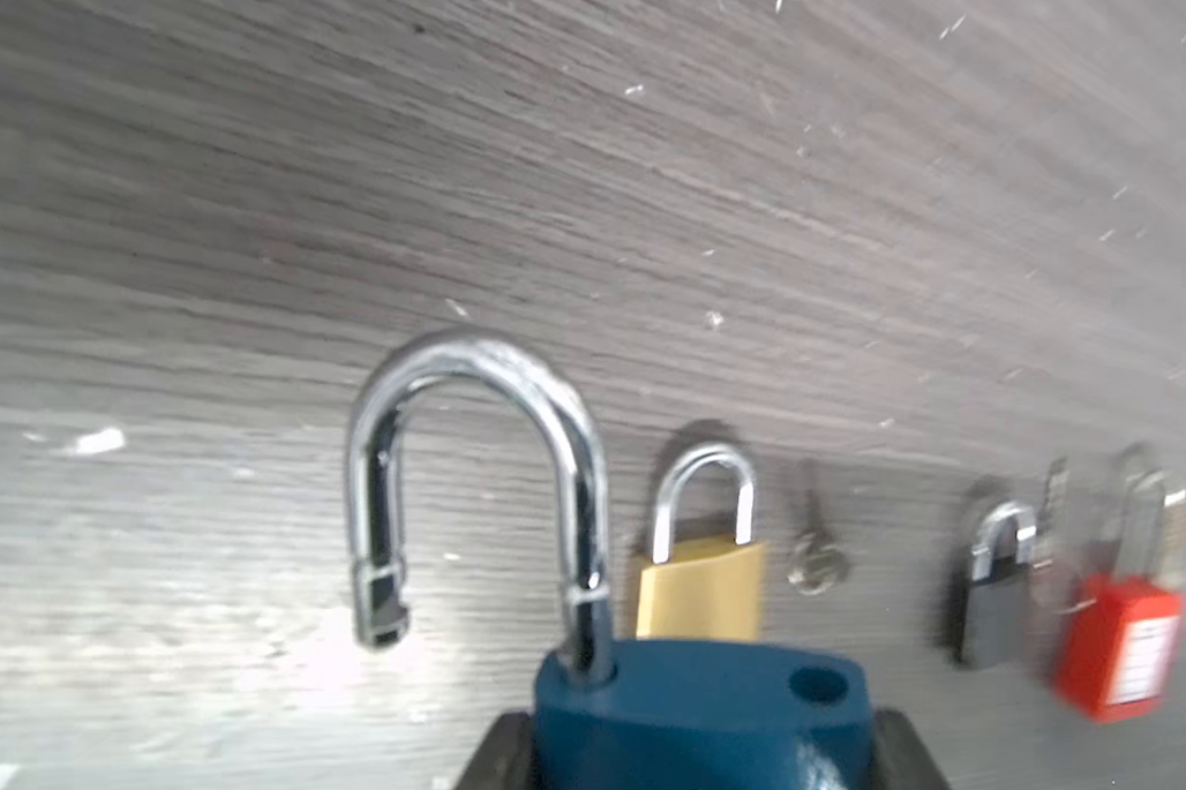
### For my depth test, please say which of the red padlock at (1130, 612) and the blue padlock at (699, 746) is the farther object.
the red padlock

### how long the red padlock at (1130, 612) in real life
3.8 in

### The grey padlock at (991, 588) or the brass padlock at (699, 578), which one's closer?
the brass padlock

